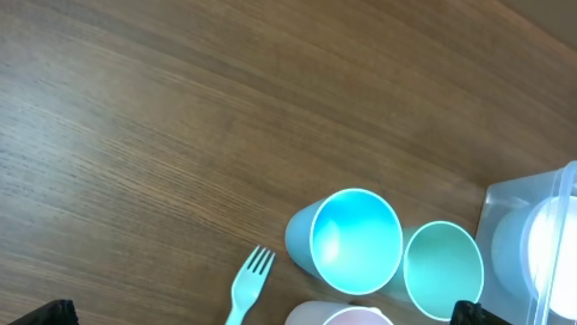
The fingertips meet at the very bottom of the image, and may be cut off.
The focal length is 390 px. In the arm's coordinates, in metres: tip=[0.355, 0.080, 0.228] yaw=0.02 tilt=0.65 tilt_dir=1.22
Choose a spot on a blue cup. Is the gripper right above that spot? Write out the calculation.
Blue cup: at (357, 240)
Going straight down, the gripper lands at: (185, 260)
Gap right in the image ≈ 0.143 m
Gap up in the image ≈ 0.019 m
Image right, in the arm's axes = (cos(yaw), sin(yaw)) = (cos(0.02), sin(0.02)) = (1.000, 0.020)
Image up, in the arm's axes = (-sin(yaw), cos(yaw)) = (-0.020, 1.000)
Move = gap right × image right + gap up × image up = 0.143 × (1.000, 0.020) + 0.019 × (-0.020, 1.000) = (0.143, 0.022) m
New position = tip + move = (0.355, 0.080) + (0.143, 0.022) = (0.498, 0.102) m
Length of the move = √(0.143² + 0.022²) = 0.145 m
Lined up (within 0.02 m)? 0.145 ≥ 0.02, so no
